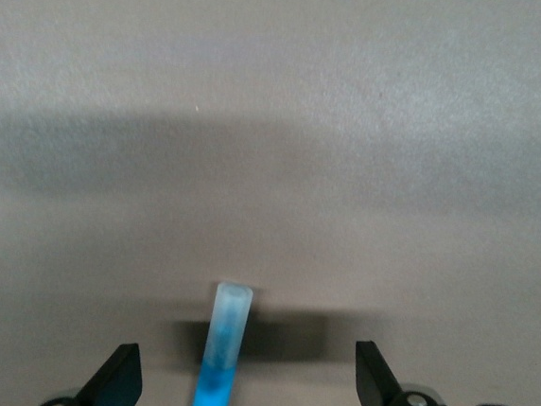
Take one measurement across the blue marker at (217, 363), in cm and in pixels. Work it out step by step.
Real size ≈ 1.4 cm
Edges: (203, 360), (234, 367)
Size in pixels = √((234 - 203)² + (367 - 360)²) = 32 px
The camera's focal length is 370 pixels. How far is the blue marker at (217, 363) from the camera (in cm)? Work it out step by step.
Distance = focal length × real size / size in pixels = 370 × 1.4 / 32 = 16.2 cm
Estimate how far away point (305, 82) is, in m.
0.14
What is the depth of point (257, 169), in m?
0.15
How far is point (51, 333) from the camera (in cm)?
16.4
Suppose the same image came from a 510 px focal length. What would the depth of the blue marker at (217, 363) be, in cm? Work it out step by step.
Distance = focal length × real size / size in pixels = 510 × 1.4 / 32 = 22.3 cm
